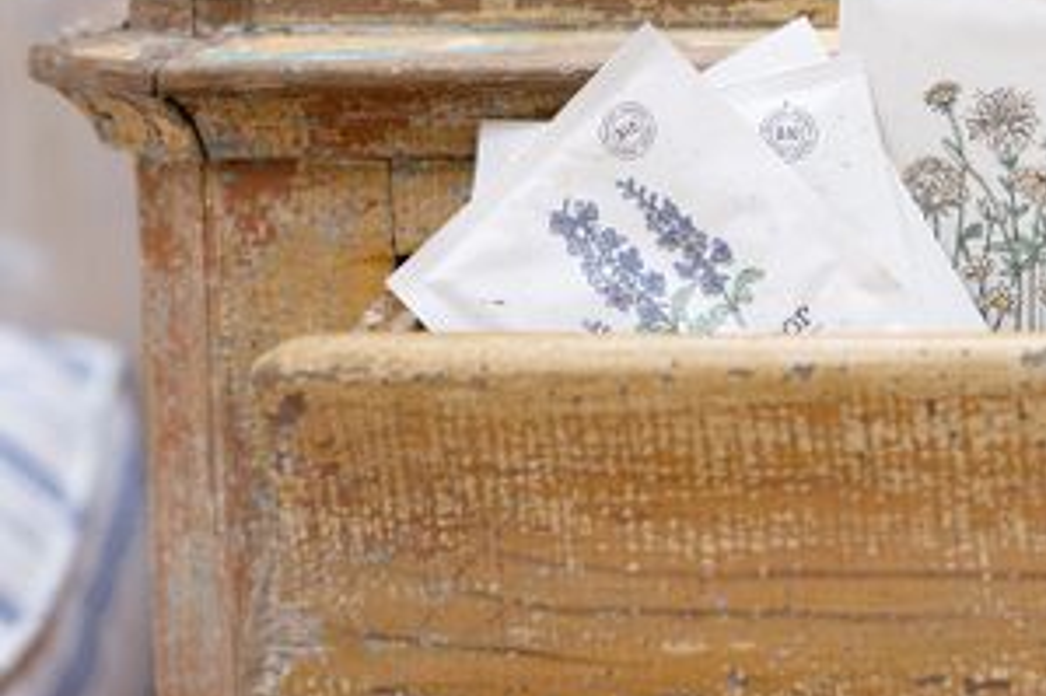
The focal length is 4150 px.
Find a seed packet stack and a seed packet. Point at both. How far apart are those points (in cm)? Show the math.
Seed packet stack: pixel (858, 176), depth ≈ 91.6 cm
Seed packet: pixel (652, 225), depth ≈ 90.7 cm
Difference across the image ≈ 4.7 cm
Depth difference = 91.6 − 90.7 = 0.9 cm
Straight-line distance = √(difference across the image² + depth difference²) = √(4.7² + 0.9²) = 4.8 cm
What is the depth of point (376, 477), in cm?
81.5
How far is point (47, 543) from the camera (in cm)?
119.8
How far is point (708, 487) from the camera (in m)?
0.812
